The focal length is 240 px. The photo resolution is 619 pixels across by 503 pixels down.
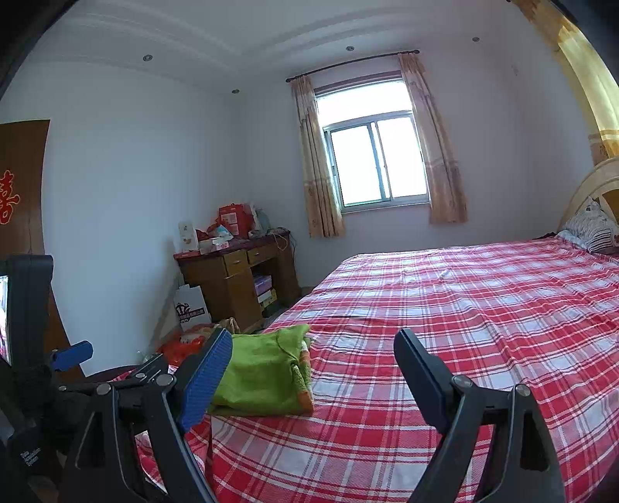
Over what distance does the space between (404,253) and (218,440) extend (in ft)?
4.902

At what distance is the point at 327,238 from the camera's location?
258.6 centimetres

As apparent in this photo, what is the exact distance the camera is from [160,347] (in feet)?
5.256

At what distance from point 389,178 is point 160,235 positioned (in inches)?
89.58

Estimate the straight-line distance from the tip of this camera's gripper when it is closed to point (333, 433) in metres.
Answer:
0.269

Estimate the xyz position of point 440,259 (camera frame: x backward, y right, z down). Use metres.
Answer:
(-1.189, 0.708, -0.035)

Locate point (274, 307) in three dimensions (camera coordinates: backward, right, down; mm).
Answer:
(-2426, -389, 432)

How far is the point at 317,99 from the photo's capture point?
2.266 meters

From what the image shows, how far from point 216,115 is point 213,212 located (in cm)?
125.8

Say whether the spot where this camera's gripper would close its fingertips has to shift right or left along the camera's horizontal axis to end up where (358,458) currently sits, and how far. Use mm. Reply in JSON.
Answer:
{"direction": "right", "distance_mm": 60}

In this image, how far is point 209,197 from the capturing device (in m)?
2.268

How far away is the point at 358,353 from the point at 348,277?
2.169 ft

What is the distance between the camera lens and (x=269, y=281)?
235.6cm

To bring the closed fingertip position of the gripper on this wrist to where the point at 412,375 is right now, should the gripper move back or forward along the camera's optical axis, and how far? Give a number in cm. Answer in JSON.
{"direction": "back", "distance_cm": 3.3}

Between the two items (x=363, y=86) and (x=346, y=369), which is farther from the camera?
(x=363, y=86)

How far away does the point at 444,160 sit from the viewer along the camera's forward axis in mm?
1849

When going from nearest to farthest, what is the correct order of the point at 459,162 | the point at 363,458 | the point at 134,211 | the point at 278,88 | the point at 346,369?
the point at 363,458
the point at 346,369
the point at 134,211
the point at 459,162
the point at 278,88

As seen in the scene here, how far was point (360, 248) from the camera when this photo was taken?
97.84 inches

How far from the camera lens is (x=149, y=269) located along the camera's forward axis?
161.2 cm

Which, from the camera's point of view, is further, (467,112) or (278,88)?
(278,88)

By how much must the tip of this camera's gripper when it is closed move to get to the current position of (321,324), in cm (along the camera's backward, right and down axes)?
(-57.8, 2.7, 13.9)

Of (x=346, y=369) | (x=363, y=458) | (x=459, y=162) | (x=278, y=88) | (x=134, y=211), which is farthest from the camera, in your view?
(x=278, y=88)

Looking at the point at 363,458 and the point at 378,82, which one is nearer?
the point at 363,458

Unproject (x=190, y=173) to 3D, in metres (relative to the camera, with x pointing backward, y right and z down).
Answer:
(-2.034, -1.217, -0.923)

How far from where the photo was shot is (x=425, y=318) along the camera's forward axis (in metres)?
0.621

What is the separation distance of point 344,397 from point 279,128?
9.311 feet

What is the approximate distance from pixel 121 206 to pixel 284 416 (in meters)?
1.909
